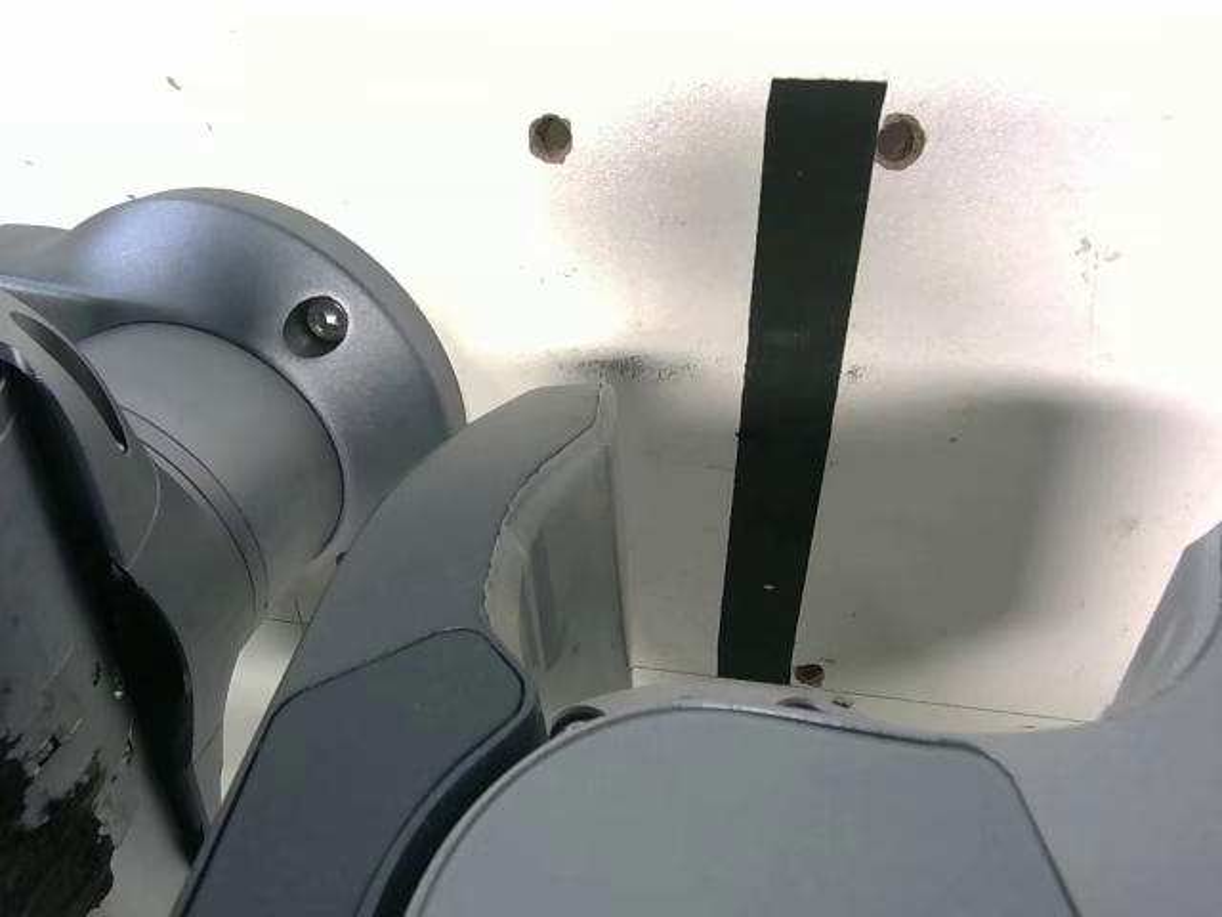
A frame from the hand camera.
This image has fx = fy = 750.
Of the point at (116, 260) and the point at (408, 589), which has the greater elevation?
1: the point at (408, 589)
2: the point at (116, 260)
1
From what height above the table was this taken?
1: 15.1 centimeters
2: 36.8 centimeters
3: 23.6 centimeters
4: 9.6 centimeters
1
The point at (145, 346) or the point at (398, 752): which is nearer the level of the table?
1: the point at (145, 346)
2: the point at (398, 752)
1
